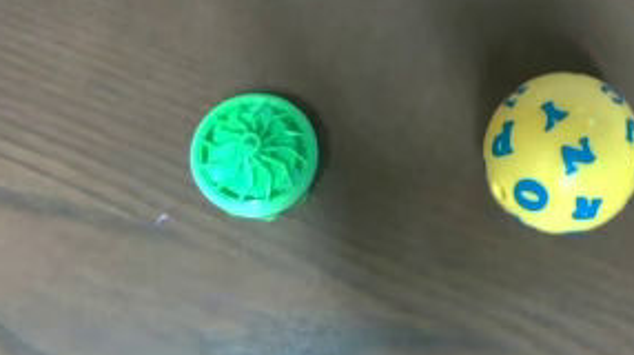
The width across the green ridged toy at (258, 140) works out to 51 mm.
The distance from the camera to the green ridged toy at (258, 140) comes out to 293 mm.
